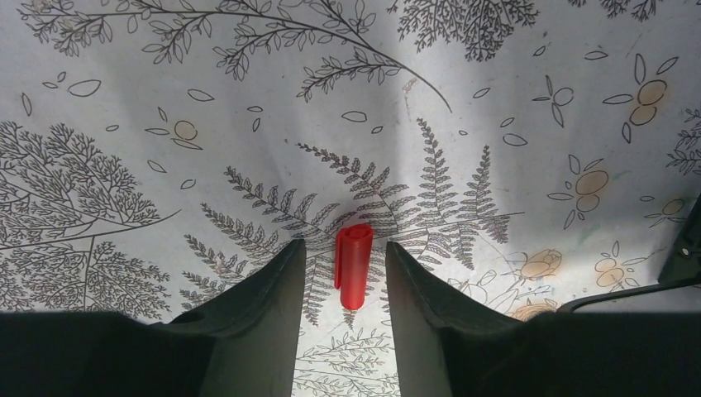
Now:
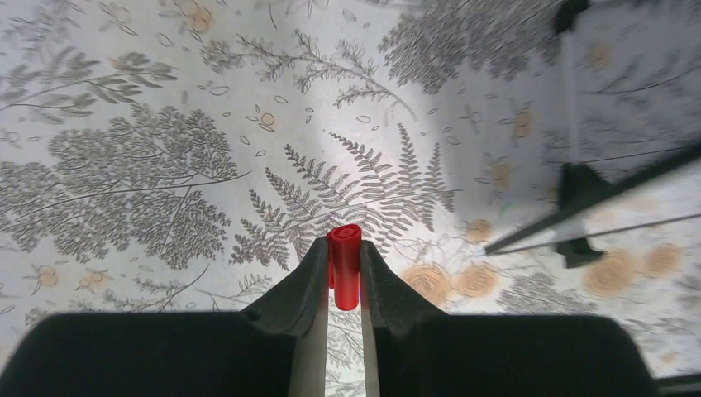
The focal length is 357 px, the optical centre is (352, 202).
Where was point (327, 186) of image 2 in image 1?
[305, 223]
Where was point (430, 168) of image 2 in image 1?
[472, 185]
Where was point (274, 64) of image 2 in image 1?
[173, 30]
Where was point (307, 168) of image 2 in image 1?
[267, 200]
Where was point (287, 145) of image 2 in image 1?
[228, 169]
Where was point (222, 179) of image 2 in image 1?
[139, 225]
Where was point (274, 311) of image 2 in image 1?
on the gripper
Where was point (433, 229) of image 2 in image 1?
[473, 266]
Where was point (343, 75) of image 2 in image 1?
[308, 39]
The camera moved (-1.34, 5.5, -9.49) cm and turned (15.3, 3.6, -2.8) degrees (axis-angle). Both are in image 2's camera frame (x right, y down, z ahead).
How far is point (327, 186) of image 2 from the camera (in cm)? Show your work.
In image 1: (305, 223)
Lens distortion: small
Without the rotation = (305, 223) rotated by (-15.3, -3.6, 2.8) degrees = (275, 320)
Disparity in y = 320 − 186 = 134 px
Pixels from centre = 320 − 202 = 118 px
Depth = (focal length × move down − pixels from centre × move ahead) ÷ disparity = (357 × 5.5 − 118 × (-9.49)) ÷ 134 = (1963.5 − (-1119.82)) ÷ 134 = 3083.32 ÷ 134 = 23.0 cm
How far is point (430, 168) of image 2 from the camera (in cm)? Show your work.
In image 1: (472, 185)
Lens distortion: small
Without the rotation = (472, 185) rotated by (-15.3, -3.6, 2.8) degrees = (448, 286)
Disparity in y = 286 − 168 = 118 px
Pixels from centre = 286 − 202 = 84 px
Depth = (focal length × move down − pixels from centre × move ahead) ÷ disparity = (357 × 5.5 − 84 × (-9.49)) ÷ 118 = (1963.5 − (-797.16)) ÷ 118 = 2760.66 ÷ 118 = 23.4 cm
